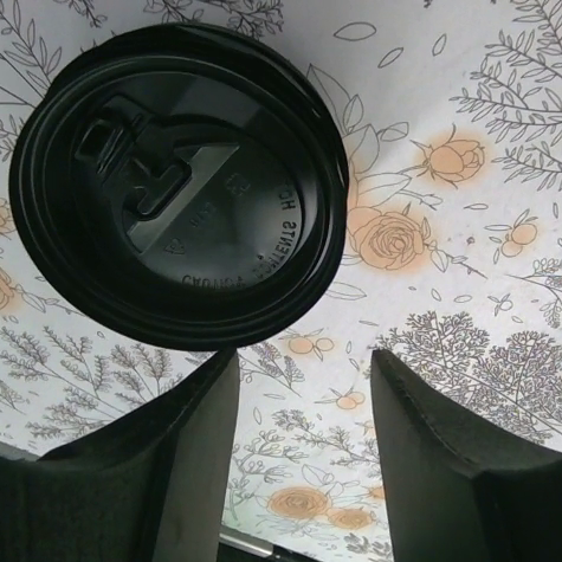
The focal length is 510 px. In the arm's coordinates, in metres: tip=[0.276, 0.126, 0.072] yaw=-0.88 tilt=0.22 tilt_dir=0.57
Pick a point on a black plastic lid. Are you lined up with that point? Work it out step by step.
Black plastic lid: pixel (178, 172)
Spot straight below the gripper: (306, 323)
Error right in the picture ≈ -0.033 m
Error up in the picture ≈ 0.049 m
Picture right, in the arm's axes = (cos(yaw), sin(yaw)) = (cos(-0.88), sin(-0.88)) = (0.637, -0.771)
Picture up, in the arm's axes = (-sin(yaw), cos(yaw)) = (0.771, 0.637)
Move = error right · picture right + error up · picture up = -0.033 · (0.637, -0.771) + 0.049 · (0.771, 0.637) = (0.017, 0.057) m
Target = tip + move = (0.276, 0.126) + (0.017, 0.057) = (0.293, 0.183) m
Distance to move = √(0.017² + 0.057²) = 0.059 m
Lined up (within 0.02 m)? 0.059 ≥ 0.02, so no
